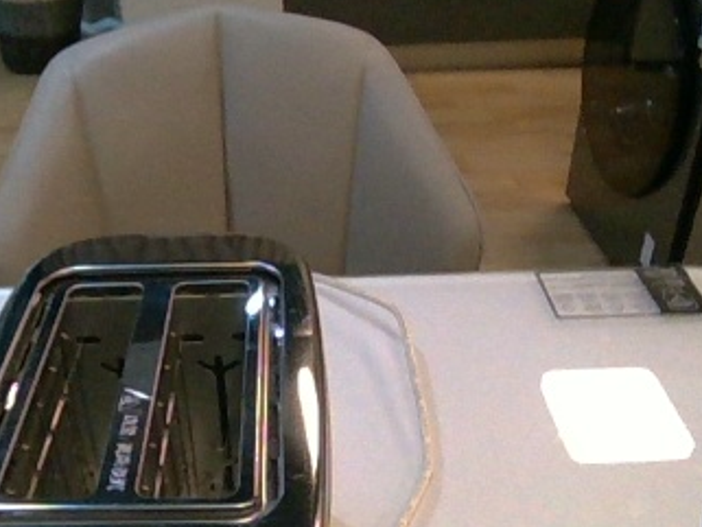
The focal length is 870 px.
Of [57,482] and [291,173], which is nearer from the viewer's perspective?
[57,482]

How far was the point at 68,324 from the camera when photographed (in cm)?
40.8

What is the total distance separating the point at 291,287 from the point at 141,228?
0.522 metres

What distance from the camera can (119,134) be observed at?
882 mm

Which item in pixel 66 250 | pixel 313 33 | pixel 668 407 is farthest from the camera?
pixel 313 33

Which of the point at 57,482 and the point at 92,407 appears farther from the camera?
the point at 92,407

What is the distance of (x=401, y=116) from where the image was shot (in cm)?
89.7

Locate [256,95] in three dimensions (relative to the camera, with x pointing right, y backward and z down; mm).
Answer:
(-100, -919, -177)

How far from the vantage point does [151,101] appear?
0.895m

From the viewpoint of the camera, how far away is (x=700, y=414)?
2.127 feet

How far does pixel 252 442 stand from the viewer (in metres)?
0.323

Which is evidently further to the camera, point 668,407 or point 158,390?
point 668,407

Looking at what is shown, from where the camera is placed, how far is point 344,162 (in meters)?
0.914

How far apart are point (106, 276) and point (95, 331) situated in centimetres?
2.9

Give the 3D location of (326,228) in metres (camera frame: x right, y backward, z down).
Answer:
(-0.027, -0.927, -0.037)

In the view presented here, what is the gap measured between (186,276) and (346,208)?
0.506 meters

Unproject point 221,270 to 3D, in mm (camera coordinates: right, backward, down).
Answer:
(-64, -429, 3)

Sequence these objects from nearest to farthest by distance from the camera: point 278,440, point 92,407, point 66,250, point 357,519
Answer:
point 278,440, point 92,407, point 66,250, point 357,519

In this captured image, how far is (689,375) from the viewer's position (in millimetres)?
684

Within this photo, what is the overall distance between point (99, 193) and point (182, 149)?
99mm

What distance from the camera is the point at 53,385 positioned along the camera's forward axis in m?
0.365

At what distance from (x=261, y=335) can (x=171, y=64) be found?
58.7 cm

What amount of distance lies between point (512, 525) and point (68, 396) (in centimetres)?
30.2
